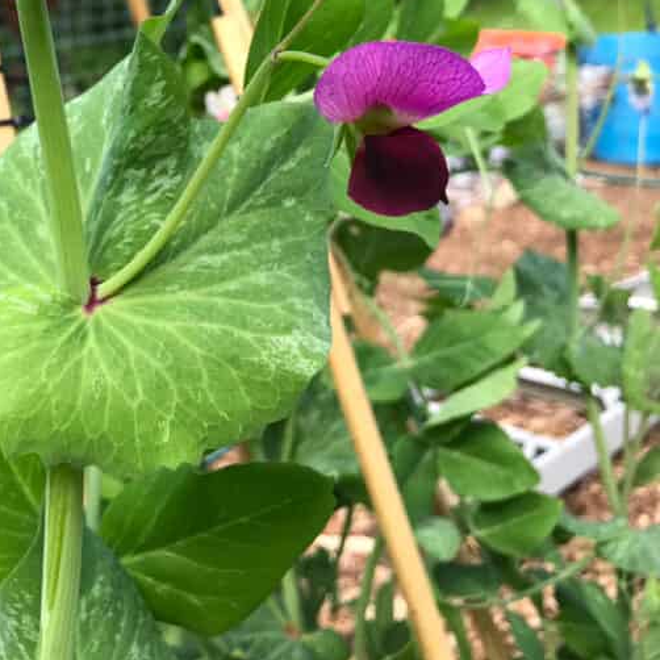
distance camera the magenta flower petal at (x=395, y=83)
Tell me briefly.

The distance between the lens and the magenta flower petal at (x=395, y=83) is 27.2 centimeters.

